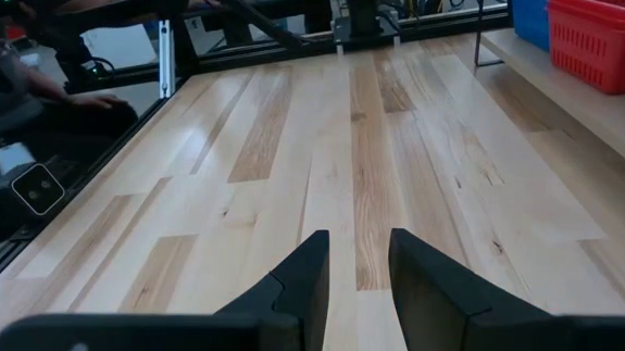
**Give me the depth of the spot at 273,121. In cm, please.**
Somewhere near 47.9 centimeters.

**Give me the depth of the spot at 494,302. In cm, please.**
Somewhere near 6.0 centimeters.

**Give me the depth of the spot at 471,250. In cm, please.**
Somewhere near 25.3 centimeters.

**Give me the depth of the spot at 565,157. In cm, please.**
Somewhere near 31.3 centimeters.

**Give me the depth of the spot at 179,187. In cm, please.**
Somewhere near 39.2 centimeters.

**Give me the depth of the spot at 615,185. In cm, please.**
Somewhere near 27.5 centimeters.

